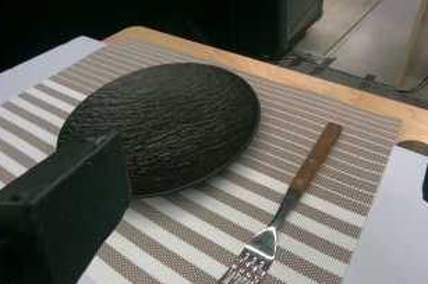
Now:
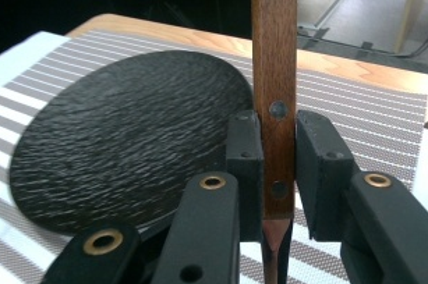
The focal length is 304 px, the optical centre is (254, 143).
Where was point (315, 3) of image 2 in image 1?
[325, 34]
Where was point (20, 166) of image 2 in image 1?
[66, 141]
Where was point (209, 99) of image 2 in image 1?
[223, 105]
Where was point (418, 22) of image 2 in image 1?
[420, 61]
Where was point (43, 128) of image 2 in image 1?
[85, 115]
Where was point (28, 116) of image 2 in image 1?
[69, 105]
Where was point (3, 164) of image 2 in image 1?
[48, 141]
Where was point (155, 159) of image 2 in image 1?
[174, 147]
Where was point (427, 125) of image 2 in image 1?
[400, 144]
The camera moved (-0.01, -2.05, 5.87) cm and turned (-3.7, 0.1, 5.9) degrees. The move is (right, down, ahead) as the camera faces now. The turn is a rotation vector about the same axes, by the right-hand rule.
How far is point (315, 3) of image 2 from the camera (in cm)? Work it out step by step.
Same point in image 1: (325, 34)
Lens distortion: small
With the camera's turn undone = (325, 34) rotated by (3.7, -0.1, -5.9) degrees = (313, 4)
Disparity in x = 313 − 315 = -2 px, too small to triangulate
Depth ≈ 188.2 cm
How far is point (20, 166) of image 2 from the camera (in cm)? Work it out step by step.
Same point in image 1: (66, 141)
Lens distortion: small
With the camera's turn undone = (66, 141) rotated by (3.7, -0.1, -5.9) degrees = (65, 141)
Disparity in x = 65 − 20 = 45 px
Pixels from centre = 65 − 254 = -189 px
Depth = (focal length × move right − pixels from centre × move ahead) ÷ disparity = (304 × (-0.01) − (-189) × 5.87) ÷ 45 = (-3.04 − (-1109.43)) ÷ 45 = 1106.39 ÷ 45 = 24.6 cm
